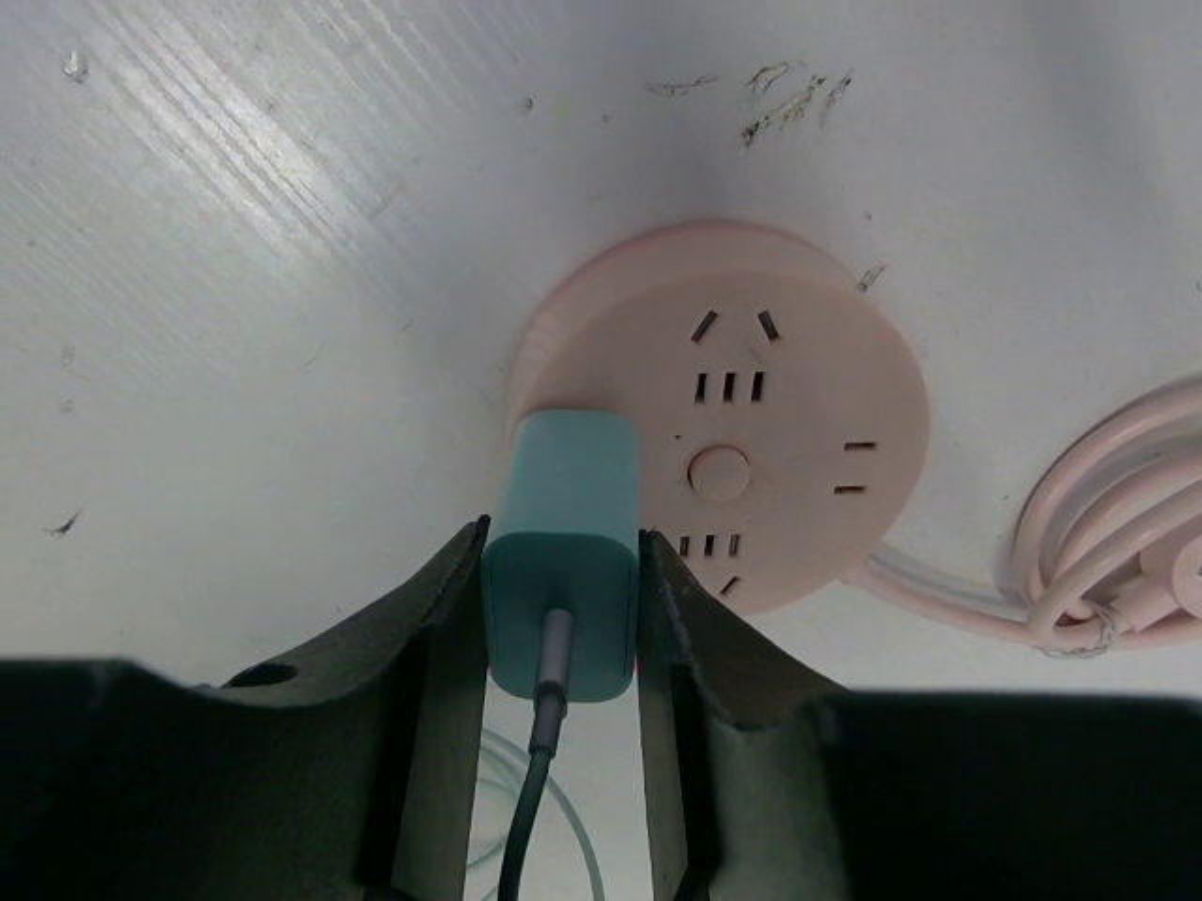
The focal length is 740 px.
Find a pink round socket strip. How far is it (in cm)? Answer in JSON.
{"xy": [770, 389], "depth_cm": 16.9}
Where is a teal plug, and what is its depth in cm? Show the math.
Pixel: (560, 552)
Edge pixels: (485, 553), (637, 557)
Size in pixels = sqrt((637 - 485)^2 + (557 - 553)^2) = 152 px
Physical size ≈ 2.7 cm
Distance from the camera = focal length * physical size / size in pixels = 740 * 2.7 / 152 = 13.1 cm
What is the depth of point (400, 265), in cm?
16.9
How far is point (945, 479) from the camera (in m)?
0.215
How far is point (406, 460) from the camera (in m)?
0.199
